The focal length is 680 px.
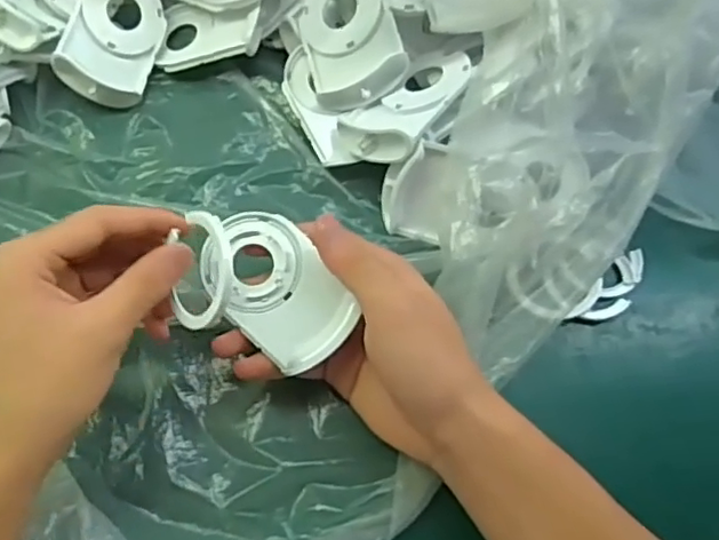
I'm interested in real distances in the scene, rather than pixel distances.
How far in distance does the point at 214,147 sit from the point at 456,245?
16.2 centimetres

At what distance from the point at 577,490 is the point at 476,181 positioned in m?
0.154

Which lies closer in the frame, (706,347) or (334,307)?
(334,307)

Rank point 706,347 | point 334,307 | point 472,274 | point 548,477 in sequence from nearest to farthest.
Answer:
1. point 548,477
2. point 334,307
3. point 472,274
4. point 706,347

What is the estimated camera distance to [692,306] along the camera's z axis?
1.382 ft

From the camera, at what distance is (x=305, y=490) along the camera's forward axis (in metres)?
0.346

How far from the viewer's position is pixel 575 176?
41.9cm

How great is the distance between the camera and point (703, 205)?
0.444 m

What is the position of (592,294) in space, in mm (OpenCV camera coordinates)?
(126, 13, 401)

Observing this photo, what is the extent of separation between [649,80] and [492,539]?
0.821 feet

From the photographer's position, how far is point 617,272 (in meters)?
0.420

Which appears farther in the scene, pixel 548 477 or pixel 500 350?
pixel 500 350

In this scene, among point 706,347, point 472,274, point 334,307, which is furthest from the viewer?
point 706,347

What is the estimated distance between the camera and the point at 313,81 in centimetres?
41.6

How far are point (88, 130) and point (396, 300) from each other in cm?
23.8

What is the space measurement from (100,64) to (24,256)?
0.189 meters

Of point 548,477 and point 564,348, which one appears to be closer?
point 548,477

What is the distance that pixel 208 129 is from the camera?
0.418m

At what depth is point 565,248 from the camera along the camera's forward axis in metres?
0.411

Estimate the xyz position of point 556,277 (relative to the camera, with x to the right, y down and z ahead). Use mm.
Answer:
(108, 4, 409)

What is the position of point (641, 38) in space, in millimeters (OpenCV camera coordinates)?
(146, -124, 386)

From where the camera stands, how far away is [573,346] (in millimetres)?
400

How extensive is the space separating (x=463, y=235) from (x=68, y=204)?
230 millimetres
